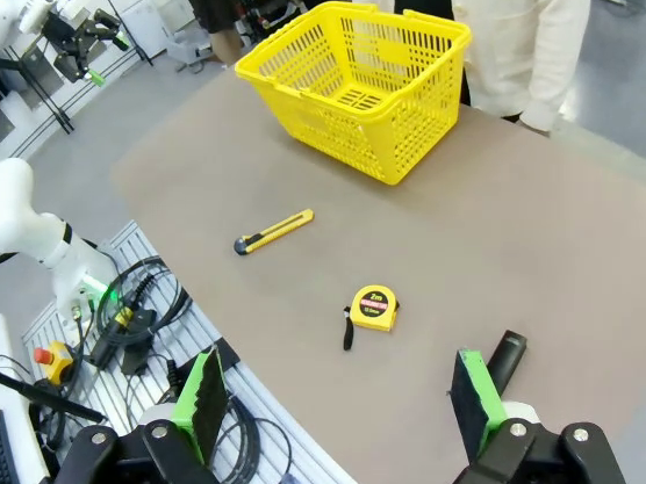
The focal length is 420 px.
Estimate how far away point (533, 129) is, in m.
0.75
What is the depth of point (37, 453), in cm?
65.8
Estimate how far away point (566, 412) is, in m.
0.41
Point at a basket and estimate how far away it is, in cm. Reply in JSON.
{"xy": [360, 80], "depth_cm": 85.3}
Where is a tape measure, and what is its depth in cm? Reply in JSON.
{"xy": [373, 309], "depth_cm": 54.5}
